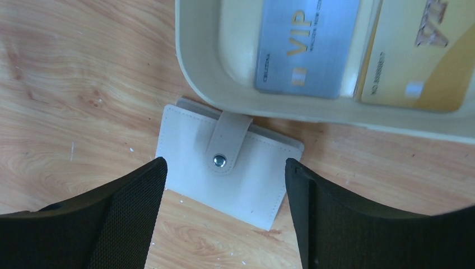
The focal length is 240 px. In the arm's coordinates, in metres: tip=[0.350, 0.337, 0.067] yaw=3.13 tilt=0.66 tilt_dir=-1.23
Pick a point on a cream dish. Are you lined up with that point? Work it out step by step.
Cream dish: pixel (195, 67)
Going straight down, the gripper lands at: (234, 153)
Error right in the image: about -0.022 m
Error up in the image: about 0.059 m
Image right, in the arm's axes = (cos(yaw), sin(yaw)) = (cos(3.13), sin(3.13)) = (-1.000, 0.012)
Image up, in the arm's axes = (-sin(yaw), cos(yaw)) = (-0.012, -1.000)
Move = error right * image right + error up * image up = -0.022 * (-1.000, 0.012) + 0.059 * (-0.012, -1.000) = (0.021, -0.059) m
Goal = tip + move = (0.350, 0.337) + (0.021, -0.059) = (0.371, 0.278) m
Length of the move = sqrt(0.021^2 + (-0.059)^2) = 0.063 m
Lined up (within 0.02 m)? 0.063 >= 0.02, so no
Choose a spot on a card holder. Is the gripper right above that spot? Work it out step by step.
Card holder: pixel (241, 188)
Going straight down, the gripper lands at: (234, 153)
Error right in the image: about 0.002 m
Error up in the image: about -0.030 m
Image right, in the arm's axes = (cos(yaw), sin(yaw)) = (cos(3.13), sin(3.13)) = (-1.000, 0.012)
Image up, in the arm's axes = (-sin(yaw), cos(yaw)) = (-0.012, -1.000)
Move = error right * image right + error up * image up = 0.002 * (-1.000, 0.012) + (-0.030) * (-0.012, -1.000) = (-0.002, 0.030) m
Goal = tip + move = (0.350, 0.337) + (-0.002, 0.030) = (0.348, 0.367) m
Length of the move = sqrt((-0.002)^2 + 0.030^2) = 0.030 m
Lined up (within 0.02 m)? 0.030 >= 0.02, so no
